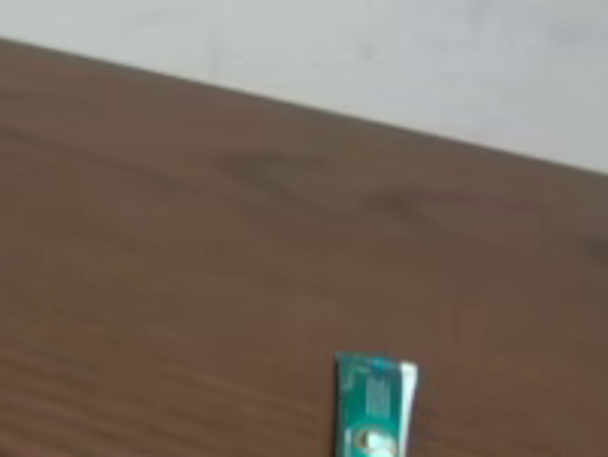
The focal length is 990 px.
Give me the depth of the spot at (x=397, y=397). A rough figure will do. About 37cm.
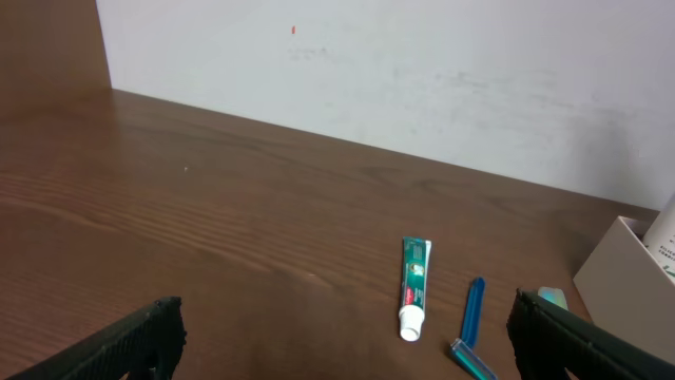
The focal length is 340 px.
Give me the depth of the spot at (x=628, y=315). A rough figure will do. About 29cm.
